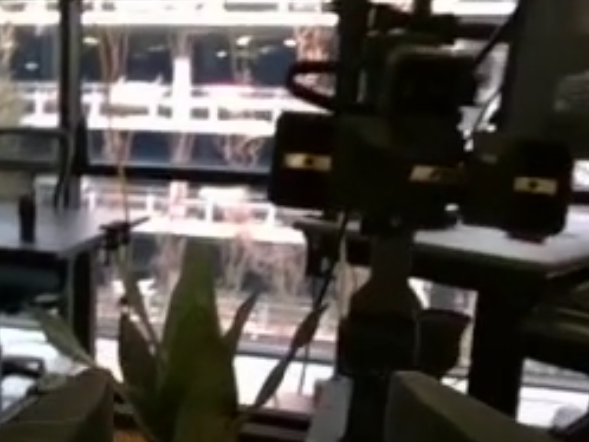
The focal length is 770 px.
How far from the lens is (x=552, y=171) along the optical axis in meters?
0.521

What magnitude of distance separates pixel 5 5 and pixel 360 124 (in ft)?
11.530

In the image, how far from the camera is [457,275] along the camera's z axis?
1149 mm

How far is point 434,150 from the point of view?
0.517m

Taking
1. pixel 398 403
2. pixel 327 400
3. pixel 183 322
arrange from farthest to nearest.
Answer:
1. pixel 327 400
2. pixel 183 322
3. pixel 398 403

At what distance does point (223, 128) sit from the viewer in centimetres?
355.7

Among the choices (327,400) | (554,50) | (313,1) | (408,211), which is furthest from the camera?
(313,1)

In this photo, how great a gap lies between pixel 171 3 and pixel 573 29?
2.529 meters

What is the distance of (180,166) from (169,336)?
3187 mm

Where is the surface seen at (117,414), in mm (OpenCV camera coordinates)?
(-190, 208, 793)

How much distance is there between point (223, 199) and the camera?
3.600m

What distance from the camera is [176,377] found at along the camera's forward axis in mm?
458

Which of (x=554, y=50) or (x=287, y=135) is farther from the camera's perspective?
(x=554, y=50)

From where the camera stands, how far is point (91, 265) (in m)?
2.377

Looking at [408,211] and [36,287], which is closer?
[408,211]

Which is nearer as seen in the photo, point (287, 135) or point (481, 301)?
point (287, 135)

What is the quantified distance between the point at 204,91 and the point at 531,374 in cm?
263.4

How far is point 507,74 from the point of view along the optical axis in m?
1.184

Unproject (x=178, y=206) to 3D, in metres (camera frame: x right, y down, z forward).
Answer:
(-0.559, -0.066, 3.624)

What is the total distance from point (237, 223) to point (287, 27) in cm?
90.5

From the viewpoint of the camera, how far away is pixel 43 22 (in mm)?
3566

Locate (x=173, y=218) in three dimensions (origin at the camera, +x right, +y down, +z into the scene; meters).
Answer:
(-0.584, -0.010, 3.635)

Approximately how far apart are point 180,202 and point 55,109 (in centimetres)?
75.9
